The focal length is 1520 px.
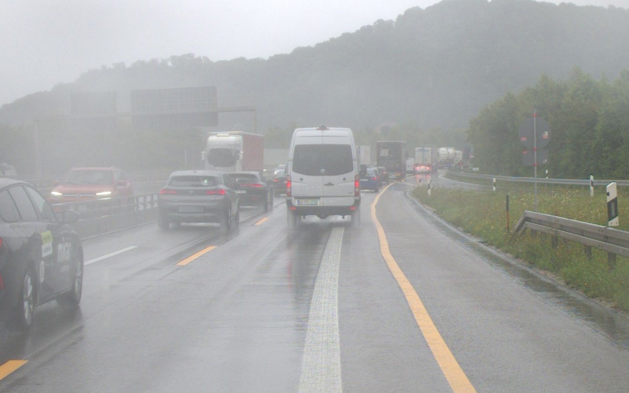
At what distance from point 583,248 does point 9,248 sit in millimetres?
11846

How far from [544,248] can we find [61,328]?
13241 millimetres

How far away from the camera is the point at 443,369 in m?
11.7

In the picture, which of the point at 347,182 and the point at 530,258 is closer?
the point at 530,258

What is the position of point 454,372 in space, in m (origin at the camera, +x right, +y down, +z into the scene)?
(1.04, 1.31, 11.38)

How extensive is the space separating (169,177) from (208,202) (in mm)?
1157

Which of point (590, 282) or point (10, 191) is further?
point (590, 282)

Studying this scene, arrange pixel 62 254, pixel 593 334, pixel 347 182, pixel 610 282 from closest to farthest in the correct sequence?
1. pixel 62 254
2. pixel 593 334
3. pixel 610 282
4. pixel 347 182

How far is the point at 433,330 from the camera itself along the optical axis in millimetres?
14530

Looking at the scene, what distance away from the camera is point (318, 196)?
129ft

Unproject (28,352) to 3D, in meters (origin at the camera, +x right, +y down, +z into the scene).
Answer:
(-2.41, 1.31, 12.87)

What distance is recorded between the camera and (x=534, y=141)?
114 ft

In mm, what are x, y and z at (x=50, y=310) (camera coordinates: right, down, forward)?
(-2264, 967, 13075)

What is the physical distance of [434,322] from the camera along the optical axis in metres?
15.3

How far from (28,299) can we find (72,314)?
268 centimetres

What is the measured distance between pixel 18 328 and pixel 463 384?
411cm

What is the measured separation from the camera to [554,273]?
75.1 feet

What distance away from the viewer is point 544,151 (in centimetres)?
3476

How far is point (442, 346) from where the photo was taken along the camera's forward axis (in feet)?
43.4

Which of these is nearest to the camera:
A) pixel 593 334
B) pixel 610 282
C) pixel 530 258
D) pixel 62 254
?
pixel 62 254

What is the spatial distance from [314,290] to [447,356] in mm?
27013

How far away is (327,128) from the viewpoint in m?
39.4
